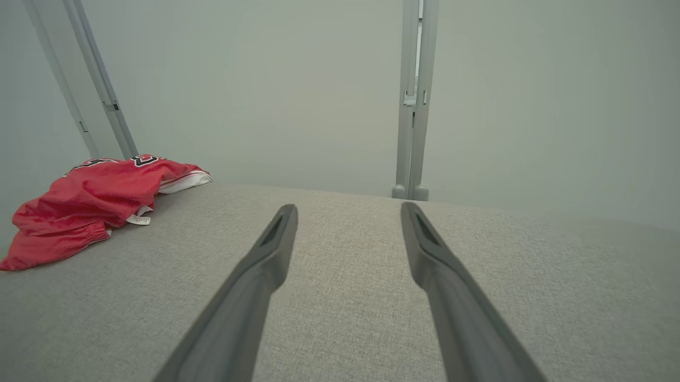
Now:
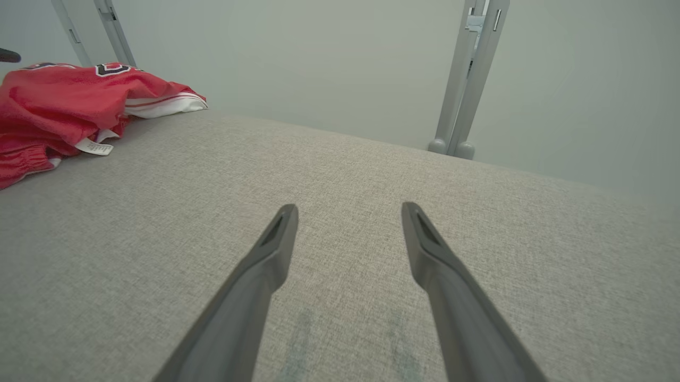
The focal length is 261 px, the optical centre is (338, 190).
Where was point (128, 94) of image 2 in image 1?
[161, 178]
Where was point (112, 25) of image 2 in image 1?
[114, 115]
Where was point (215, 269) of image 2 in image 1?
hidden
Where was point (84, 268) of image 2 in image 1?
[164, 297]
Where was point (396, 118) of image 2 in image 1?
[361, 172]
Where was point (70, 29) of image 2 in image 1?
[81, 122]
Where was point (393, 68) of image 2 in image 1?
[354, 135]
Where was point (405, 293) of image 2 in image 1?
[368, 283]
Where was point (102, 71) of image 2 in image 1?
[139, 162]
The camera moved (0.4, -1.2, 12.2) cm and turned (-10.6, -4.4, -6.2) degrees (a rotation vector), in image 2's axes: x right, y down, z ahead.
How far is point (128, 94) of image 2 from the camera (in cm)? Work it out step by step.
In image 1: (161, 178)
Lens distortion: small
Without the rotation = (161, 178) rotated by (10.6, 4.4, 6.2) degrees = (189, 113)
Parallax in x = 189 − 128 = 61 px
Pixels from centre = 189 − 338 = -149 px
Depth = (focal length × move right − pixels from centre × move ahead) / parallax = (261 × 0.4 − (-149) × 12.2) / 61 = (104.4 − (-1817.8)) / 61 = 1922.2 / 61 = 31.5 cm
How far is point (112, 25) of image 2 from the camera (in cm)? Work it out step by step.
In image 1: (114, 115)
Lens distortion: too large to triangulate
Depth ≈ 67.4 cm
